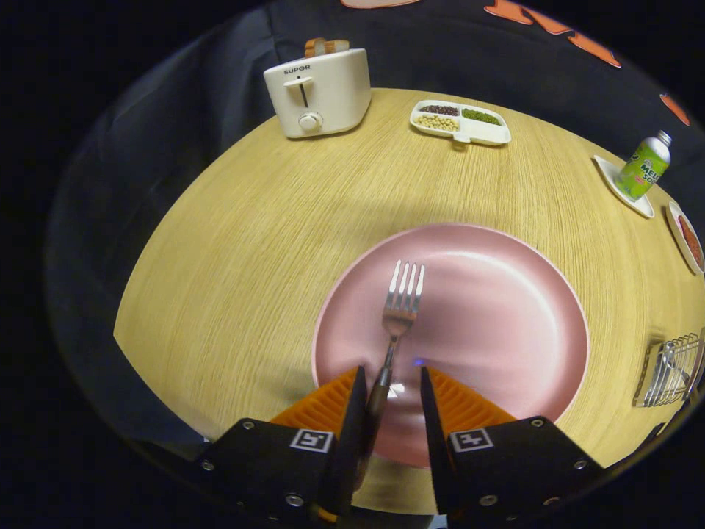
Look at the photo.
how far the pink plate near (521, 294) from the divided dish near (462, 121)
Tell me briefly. About 322 mm, straight-line.
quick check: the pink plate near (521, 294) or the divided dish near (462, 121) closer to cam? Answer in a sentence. That would be the pink plate.
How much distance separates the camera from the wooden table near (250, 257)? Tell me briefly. About 236 mm.
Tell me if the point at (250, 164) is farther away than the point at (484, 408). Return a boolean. True
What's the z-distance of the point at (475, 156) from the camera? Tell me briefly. Looks like 265 mm.
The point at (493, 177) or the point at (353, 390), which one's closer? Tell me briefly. Should be the point at (353, 390).
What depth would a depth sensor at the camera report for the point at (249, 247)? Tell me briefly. Around 242 mm.
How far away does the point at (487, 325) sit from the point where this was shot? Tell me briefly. Estimated at 157 mm.
